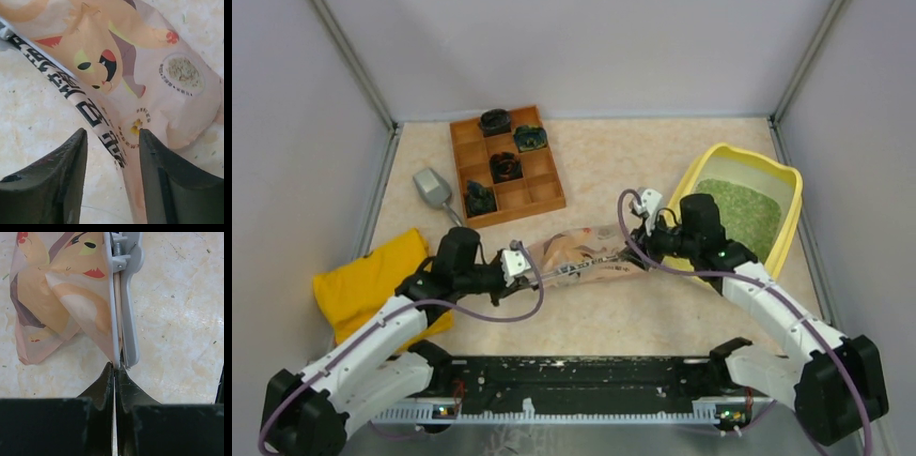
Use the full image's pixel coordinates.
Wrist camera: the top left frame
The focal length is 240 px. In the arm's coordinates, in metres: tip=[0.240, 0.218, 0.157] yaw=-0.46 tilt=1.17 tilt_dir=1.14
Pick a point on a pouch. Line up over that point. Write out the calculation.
Pouch: at (157, 76)
Where the gripper would land: (126, 153)
Gap right in the picture ≈ 0.034 m
Gap up in the picture ≈ 0.065 m
Picture right, in the arm's axes = (cos(yaw), sin(yaw)) = (cos(-0.46), sin(-0.46)) = (0.896, -0.444)
Picture up, in the arm's axes = (-sin(yaw), cos(yaw)) = (0.444, 0.896)
Move = gap right × picture right + gap up × picture up = 0.034 × (0.896, -0.444) + 0.065 × (0.444, 0.896) = (0.059, 0.043) m
Goal = tip + move = (0.240, 0.218) + (0.059, 0.043) = (0.299, 0.261) m
Length of the move = √(0.059² + 0.043²) = 0.073 m
Lined up before the move (within 0.02 m)? 0.073 ≥ 0.02, so no
